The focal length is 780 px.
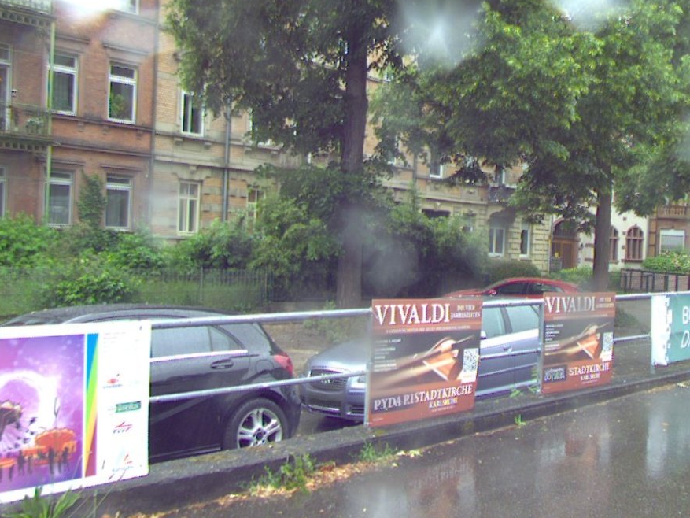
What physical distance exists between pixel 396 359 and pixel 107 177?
929 inches

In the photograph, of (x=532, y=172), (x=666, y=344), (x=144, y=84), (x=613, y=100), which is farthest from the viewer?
(x=144, y=84)

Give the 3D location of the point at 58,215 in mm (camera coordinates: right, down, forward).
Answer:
(-9596, -1418, 26257)

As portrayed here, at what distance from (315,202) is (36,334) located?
12.3 m

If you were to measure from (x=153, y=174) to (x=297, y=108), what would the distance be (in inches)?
494

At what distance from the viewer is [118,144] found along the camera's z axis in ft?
87.3

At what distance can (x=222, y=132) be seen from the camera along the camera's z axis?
2938cm

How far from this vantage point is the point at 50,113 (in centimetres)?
2470

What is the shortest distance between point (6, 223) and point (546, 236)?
30.3m

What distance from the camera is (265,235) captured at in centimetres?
2298

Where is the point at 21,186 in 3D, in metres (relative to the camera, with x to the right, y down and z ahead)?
(-10.14, -2.18, 24.59)

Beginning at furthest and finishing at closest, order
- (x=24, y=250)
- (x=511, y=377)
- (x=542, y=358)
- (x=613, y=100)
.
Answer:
(x=24, y=250) > (x=613, y=100) > (x=511, y=377) > (x=542, y=358)

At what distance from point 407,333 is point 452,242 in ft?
72.3

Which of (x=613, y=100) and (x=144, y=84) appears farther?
(x=144, y=84)

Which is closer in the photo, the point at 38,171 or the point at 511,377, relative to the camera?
the point at 511,377

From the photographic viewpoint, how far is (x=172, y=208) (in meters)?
28.1

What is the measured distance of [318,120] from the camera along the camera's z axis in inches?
619

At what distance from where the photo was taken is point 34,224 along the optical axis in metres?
23.4

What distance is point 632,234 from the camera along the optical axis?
5052 centimetres

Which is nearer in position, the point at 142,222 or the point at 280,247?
the point at 280,247

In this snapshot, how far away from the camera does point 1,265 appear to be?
2147 centimetres

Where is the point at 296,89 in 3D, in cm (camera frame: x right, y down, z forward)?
(-109, -363, 1734)

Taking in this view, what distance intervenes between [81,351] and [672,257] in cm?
5062
